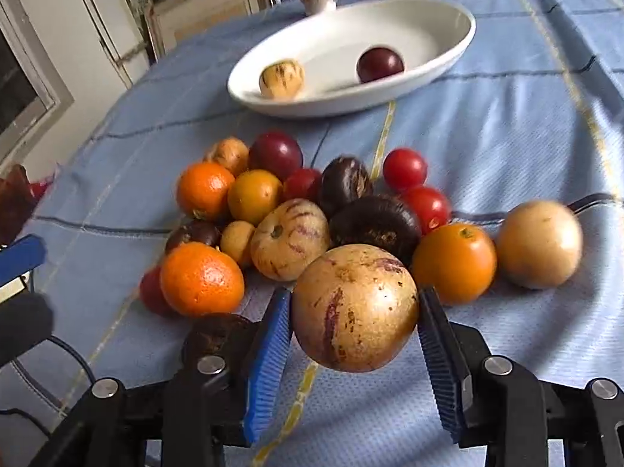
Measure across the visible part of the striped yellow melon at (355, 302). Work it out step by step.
Real size ≈ 4.3 cm
Endpoints: (355, 244), (355, 373)
Apparent size = 373 - 244 = 129 px
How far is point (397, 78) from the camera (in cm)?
25.3
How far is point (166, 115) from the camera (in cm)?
43.6
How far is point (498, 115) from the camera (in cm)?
25.5
